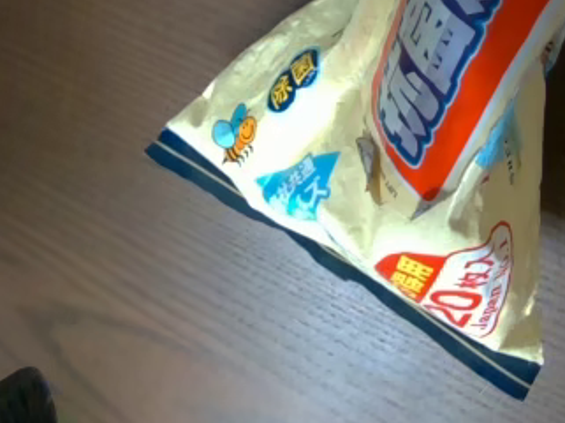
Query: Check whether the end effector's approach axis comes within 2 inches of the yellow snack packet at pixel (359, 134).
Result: Yep
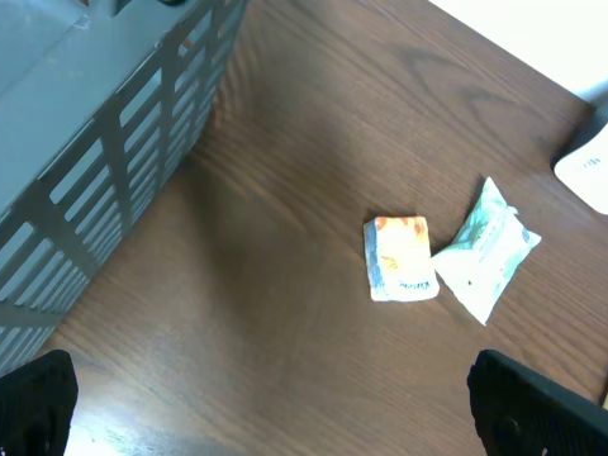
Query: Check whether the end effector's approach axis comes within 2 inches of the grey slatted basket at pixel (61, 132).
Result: Nope
